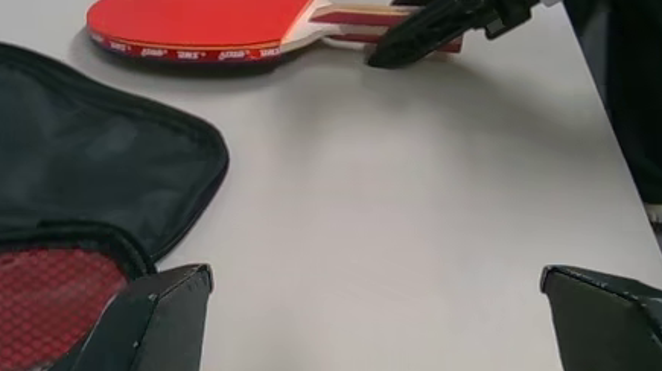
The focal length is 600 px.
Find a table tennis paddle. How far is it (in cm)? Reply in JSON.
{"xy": [219, 19], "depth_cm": 40.3}
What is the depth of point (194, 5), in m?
0.42
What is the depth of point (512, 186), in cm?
31.0
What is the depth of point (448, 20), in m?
0.36
